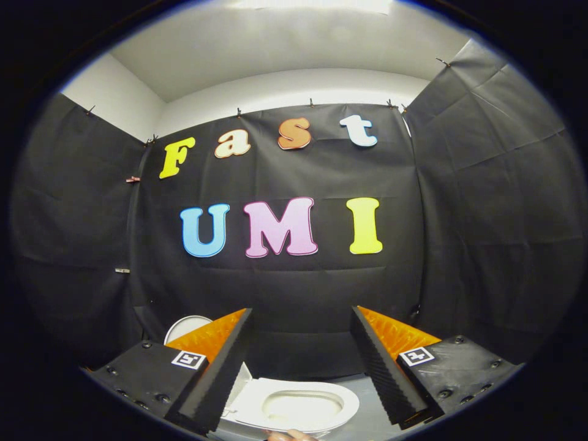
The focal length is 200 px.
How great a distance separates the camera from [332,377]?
757 mm

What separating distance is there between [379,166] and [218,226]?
934 millimetres

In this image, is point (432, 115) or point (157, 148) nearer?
point (432, 115)

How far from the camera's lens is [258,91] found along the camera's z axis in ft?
5.340

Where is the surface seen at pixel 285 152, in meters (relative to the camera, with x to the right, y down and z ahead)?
(-0.050, -0.446, 1.084)

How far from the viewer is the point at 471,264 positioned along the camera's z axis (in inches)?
21.34

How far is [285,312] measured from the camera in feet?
2.865

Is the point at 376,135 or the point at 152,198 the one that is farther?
the point at 152,198

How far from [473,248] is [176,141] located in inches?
80.43

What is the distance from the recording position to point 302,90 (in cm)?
154.2

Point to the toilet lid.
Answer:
(187, 326)

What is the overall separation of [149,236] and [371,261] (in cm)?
138.3

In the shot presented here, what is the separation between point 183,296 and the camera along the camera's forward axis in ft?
3.234

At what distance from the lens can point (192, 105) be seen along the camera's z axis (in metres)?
1.761

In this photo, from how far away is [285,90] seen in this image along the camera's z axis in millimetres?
1573

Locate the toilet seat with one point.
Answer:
[298, 407]

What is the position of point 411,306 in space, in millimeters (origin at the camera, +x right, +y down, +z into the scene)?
(577, 485, 783)

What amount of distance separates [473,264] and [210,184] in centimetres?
141.4

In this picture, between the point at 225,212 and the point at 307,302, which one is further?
the point at 225,212
